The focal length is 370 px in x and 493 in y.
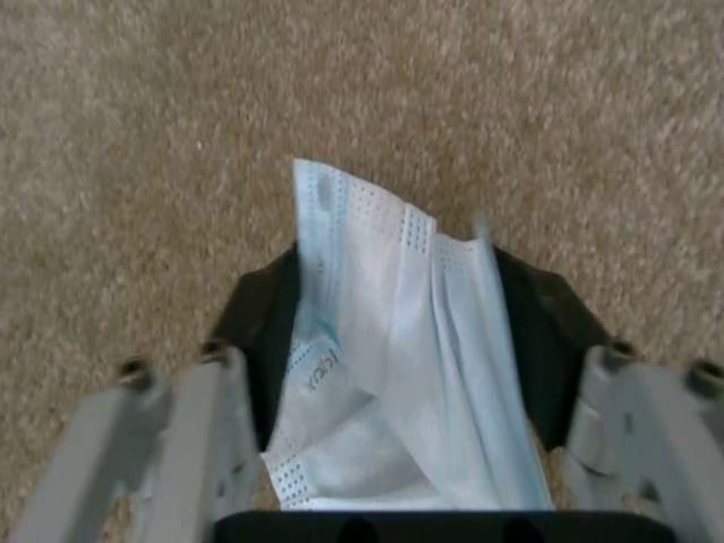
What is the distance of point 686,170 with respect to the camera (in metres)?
0.124

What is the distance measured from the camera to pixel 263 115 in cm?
13.6

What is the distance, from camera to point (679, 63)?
0.129 meters

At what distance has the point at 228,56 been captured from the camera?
0.462 ft

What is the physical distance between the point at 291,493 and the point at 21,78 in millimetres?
163

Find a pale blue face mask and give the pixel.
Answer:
(400, 362)

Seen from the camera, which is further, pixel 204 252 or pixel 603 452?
pixel 204 252

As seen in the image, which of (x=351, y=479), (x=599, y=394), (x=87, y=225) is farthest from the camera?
(x=87, y=225)

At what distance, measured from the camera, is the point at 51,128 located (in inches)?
5.57

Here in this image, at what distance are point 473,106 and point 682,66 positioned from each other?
74mm

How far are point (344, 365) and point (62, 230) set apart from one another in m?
0.114

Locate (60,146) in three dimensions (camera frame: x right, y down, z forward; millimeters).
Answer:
(-118, -38, 140)

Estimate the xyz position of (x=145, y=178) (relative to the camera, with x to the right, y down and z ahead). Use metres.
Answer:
(-0.082, -0.028, 0.136)

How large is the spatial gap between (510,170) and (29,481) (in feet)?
0.598

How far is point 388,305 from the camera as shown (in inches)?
4.33

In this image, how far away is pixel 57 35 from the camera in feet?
0.483

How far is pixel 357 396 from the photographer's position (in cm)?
11.1

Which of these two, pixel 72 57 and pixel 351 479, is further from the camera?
pixel 72 57
